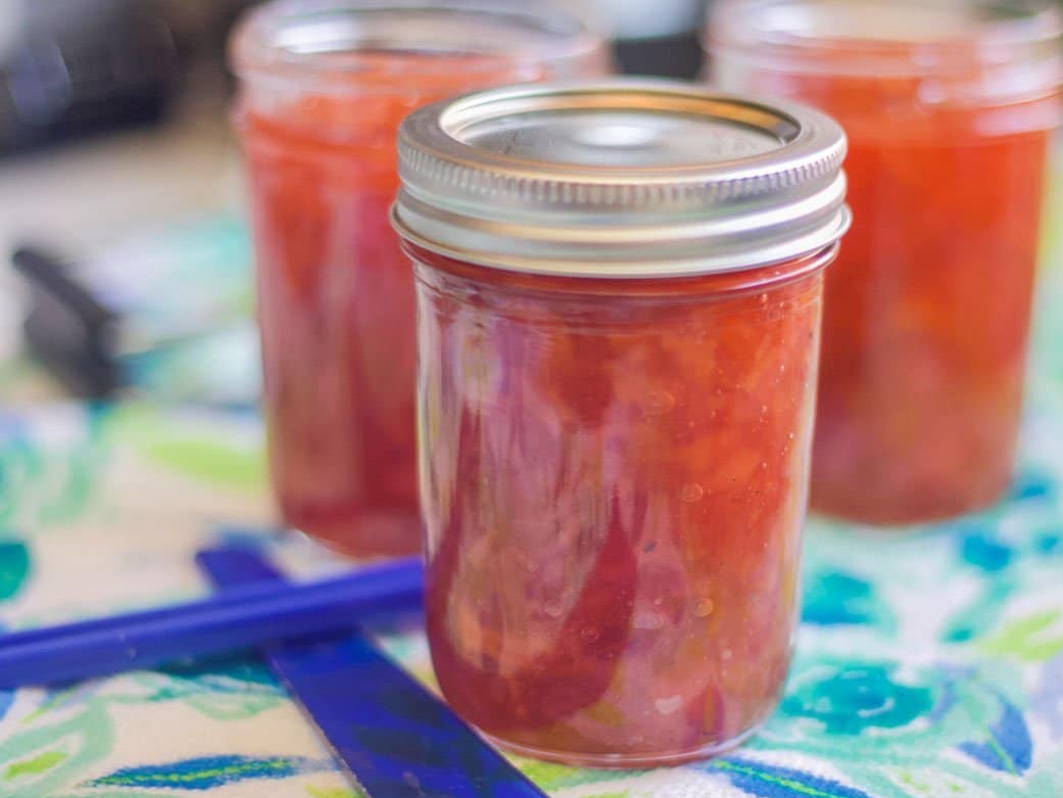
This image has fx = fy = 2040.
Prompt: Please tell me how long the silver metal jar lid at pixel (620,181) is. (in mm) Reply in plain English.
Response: The real-world length of the silver metal jar lid at pixel (620,181) comes to approximately 69 millimetres.

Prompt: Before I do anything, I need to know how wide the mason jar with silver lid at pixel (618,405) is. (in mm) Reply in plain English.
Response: The estimated width of the mason jar with silver lid at pixel (618,405) is 62 millimetres.

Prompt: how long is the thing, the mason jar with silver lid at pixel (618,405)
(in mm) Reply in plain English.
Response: Measured along its longest side, the mason jar with silver lid at pixel (618,405) is about 108 millimetres.

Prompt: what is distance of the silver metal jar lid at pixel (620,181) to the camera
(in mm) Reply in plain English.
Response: The camera is separated from the silver metal jar lid at pixel (620,181) by 304 millimetres.

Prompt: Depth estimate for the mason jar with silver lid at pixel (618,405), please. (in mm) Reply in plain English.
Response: Along the camera's viewing axis, the mason jar with silver lid at pixel (618,405) is 314 millimetres out.

